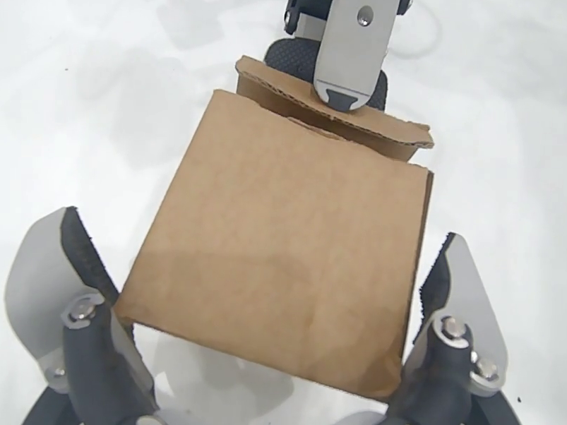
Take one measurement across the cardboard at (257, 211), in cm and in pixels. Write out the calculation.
Actual size ≈ 7.9 cm
Edge pixels: (171, 183), (416, 263)
Size in the image = √((416 − 171)² + (263 − 183)²) = 258 px
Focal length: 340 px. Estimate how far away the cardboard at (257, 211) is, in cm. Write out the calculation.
Depth = focal length × actual size / size in the image = 340 × 7.9 / 258 = 10.4 cm
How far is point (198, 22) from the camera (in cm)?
22.8
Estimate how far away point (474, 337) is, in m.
0.083
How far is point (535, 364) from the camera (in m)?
0.184
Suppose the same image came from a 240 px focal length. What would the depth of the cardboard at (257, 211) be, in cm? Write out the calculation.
Depth = focal length × actual size / size in the image = 240 × 7.9 / 258 = 7.3 cm
